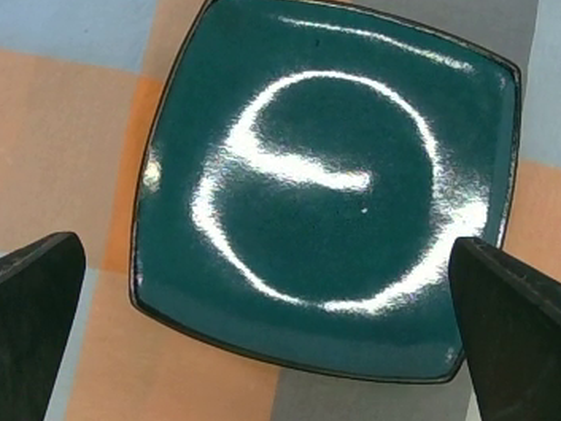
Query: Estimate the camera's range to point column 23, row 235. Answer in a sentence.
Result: Measured from the camera, point column 23, row 235 is 12.7 inches away.
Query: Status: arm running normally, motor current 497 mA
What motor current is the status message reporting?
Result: 497 mA
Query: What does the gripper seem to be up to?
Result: Possibly reaching for a plate
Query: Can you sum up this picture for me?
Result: An empty, glossy dark green plate lies on a colourful checked surface, with two dark gripper fingers at the sides of the view.
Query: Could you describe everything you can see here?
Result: A shiny dark green square plate with slightly curved sides and a dark rim sits on a cloth or surface patterned in orange, grey and pale blue blocks. Bright light reflects off the plate, including a ring-shaped glare around its middle. Two dark gripper fingers poke in from the left and right edges.
